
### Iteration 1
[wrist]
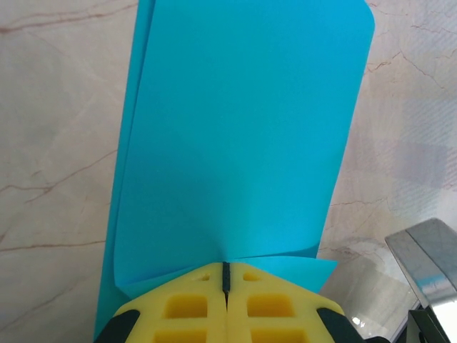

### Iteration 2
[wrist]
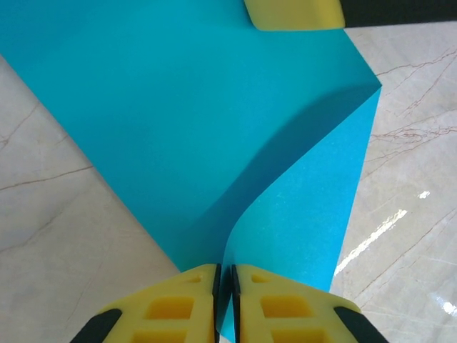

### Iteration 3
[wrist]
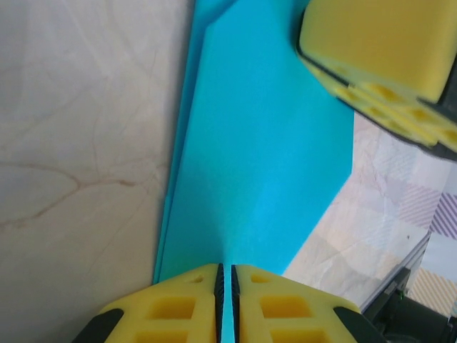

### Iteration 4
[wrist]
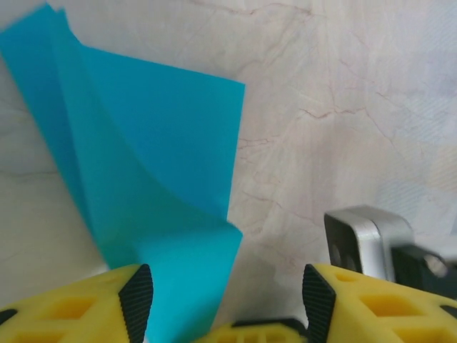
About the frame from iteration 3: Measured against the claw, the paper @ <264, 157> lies right.
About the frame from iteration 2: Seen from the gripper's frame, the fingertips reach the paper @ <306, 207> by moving three centimetres right, one centimetre up and two centimetres forward.
